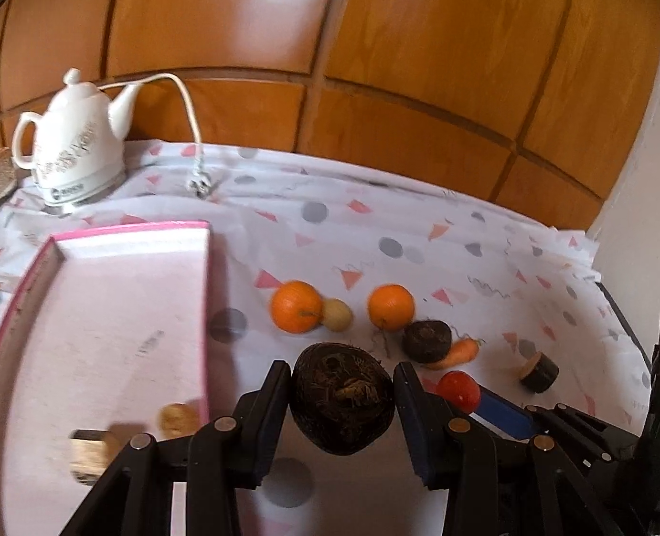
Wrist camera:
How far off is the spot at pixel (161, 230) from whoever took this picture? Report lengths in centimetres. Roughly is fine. 24 centimetres
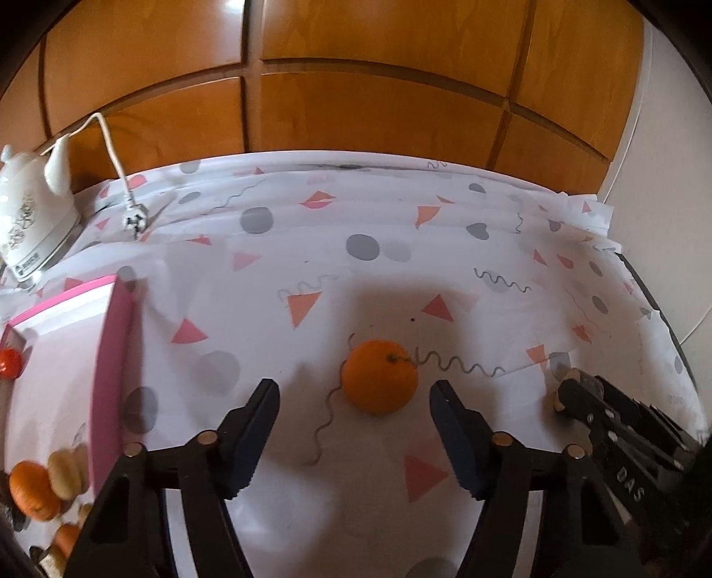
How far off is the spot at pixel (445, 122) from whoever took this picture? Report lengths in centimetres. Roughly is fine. 32 centimetres
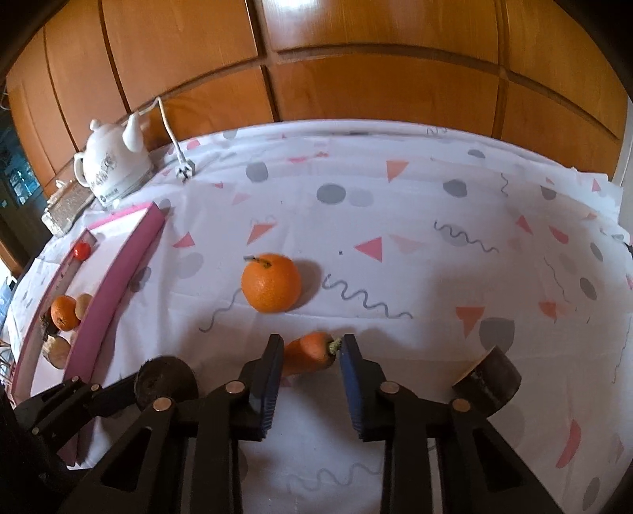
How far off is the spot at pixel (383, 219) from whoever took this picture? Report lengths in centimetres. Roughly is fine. 22 centimetres
